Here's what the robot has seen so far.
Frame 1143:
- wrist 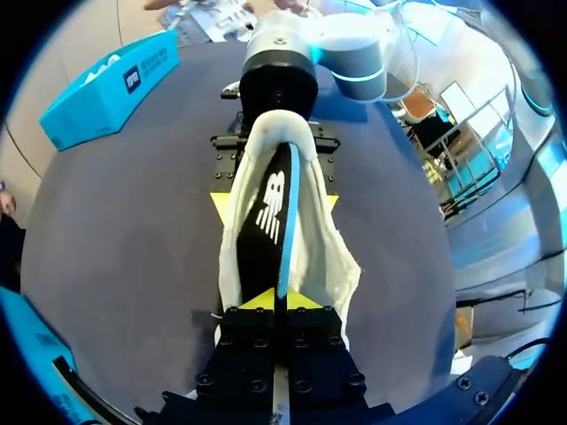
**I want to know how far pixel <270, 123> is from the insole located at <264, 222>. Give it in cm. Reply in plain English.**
About 7 centimetres, straight-line.

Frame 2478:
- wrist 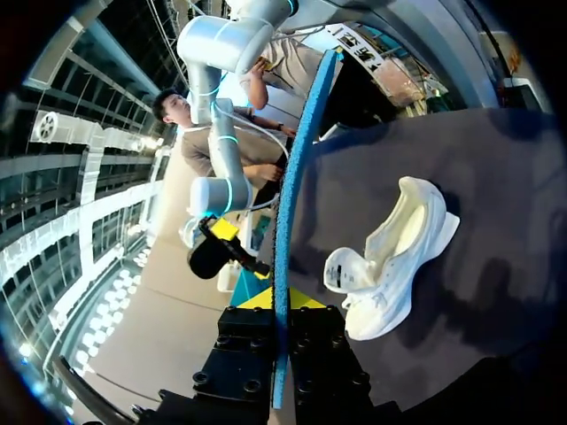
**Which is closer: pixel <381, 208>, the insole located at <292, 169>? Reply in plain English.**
The insole located at <292, 169>, by the look of it.

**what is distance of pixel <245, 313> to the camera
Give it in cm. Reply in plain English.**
Its depth is about 8 centimetres.

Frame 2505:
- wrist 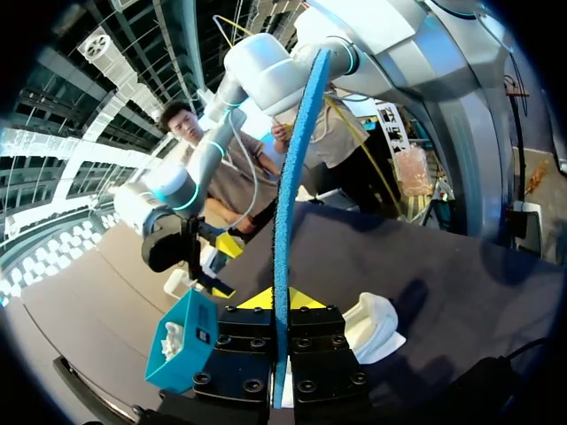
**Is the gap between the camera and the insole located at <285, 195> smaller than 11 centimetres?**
yes

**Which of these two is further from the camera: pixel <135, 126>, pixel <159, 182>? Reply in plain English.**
Pixel <135, 126>.

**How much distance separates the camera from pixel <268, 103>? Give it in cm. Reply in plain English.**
That's 32 centimetres.

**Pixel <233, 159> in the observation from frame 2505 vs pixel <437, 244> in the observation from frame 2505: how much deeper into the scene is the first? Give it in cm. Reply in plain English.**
Around 75 centimetres deeper.

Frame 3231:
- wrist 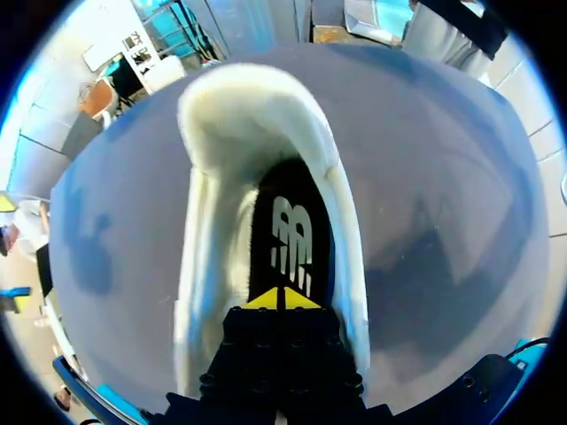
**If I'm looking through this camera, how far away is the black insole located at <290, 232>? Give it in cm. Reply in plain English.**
11 centimetres, roughly.

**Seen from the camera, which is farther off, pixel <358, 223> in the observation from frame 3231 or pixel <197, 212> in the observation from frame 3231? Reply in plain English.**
Farther: pixel <358, 223> in the observation from frame 3231

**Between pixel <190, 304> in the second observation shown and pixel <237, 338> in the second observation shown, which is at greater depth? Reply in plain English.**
Probably pixel <190, 304> in the second observation shown.

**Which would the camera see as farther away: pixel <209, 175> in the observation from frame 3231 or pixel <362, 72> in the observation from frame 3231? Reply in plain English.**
Looks like pixel <362, 72> in the observation from frame 3231.

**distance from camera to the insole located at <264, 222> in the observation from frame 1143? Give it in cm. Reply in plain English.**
Close to 12 centimetres.

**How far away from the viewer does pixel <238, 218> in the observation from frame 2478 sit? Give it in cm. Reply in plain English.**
Pixel <238, 218> in the observation from frame 2478 sits about 214 centimetres away.

